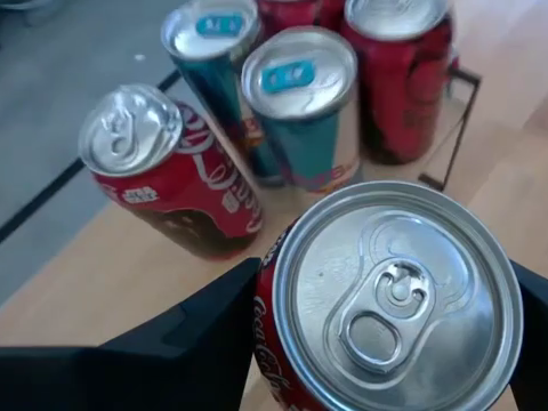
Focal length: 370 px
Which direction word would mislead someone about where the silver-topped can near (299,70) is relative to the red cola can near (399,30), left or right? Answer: Right
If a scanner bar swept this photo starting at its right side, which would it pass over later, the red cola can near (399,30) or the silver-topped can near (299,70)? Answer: The silver-topped can
